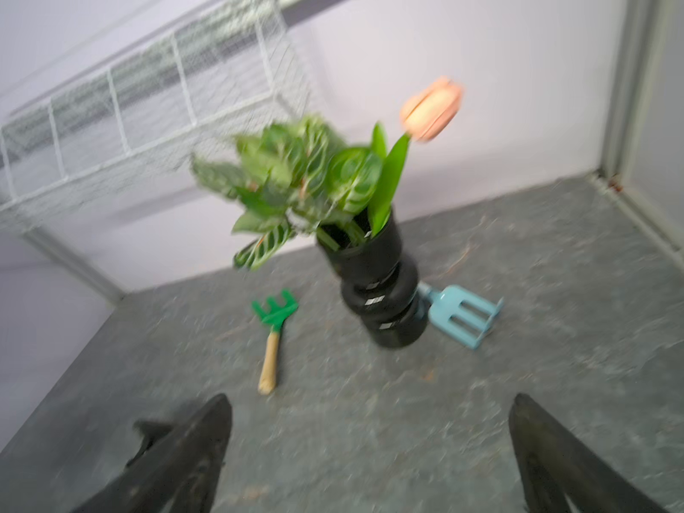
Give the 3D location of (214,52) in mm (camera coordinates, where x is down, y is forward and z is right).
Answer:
(-285, 442, -188)

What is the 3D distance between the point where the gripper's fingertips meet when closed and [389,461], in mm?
266

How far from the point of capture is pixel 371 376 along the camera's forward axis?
380mm

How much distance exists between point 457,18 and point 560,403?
1.532 ft

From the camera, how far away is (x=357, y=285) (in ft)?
1.13

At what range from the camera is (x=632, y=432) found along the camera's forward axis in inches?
9.42

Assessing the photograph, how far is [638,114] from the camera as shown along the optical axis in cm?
39.7

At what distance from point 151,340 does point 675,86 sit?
0.96 meters

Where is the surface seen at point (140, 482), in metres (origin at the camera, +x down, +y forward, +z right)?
(0.045, 0.066, -0.042)

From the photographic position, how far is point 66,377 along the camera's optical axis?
26.24 inches

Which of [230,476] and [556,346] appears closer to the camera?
[556,346]

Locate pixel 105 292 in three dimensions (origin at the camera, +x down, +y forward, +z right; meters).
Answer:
(0.086, 0.812, -0.613)

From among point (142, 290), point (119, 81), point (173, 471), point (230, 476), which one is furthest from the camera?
point (142, 290)

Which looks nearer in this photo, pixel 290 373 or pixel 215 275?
pixel 290 373

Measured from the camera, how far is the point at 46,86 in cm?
51.5

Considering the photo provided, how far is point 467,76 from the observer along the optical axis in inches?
16.60

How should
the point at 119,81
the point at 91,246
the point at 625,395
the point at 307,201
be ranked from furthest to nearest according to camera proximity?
the point at 91,246, the point at 119,81, the point at 625,395, the point at 307,201

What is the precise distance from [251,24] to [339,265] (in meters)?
0.35

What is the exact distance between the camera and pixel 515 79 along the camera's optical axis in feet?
1.35

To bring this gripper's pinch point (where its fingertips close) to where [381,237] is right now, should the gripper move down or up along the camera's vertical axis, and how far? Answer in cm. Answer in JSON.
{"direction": "up", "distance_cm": 6.6}

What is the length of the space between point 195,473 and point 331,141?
0.21 meters

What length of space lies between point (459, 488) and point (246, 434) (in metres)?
0.27

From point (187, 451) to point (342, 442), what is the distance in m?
0.31

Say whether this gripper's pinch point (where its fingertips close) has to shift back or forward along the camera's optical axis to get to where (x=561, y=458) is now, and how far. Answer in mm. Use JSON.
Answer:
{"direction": "back", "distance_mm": 29}

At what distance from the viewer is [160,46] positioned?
434 mm

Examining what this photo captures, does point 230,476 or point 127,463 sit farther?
point 127,463

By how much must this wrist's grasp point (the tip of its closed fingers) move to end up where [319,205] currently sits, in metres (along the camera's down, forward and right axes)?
(-0.088, 0.143, -0.026)
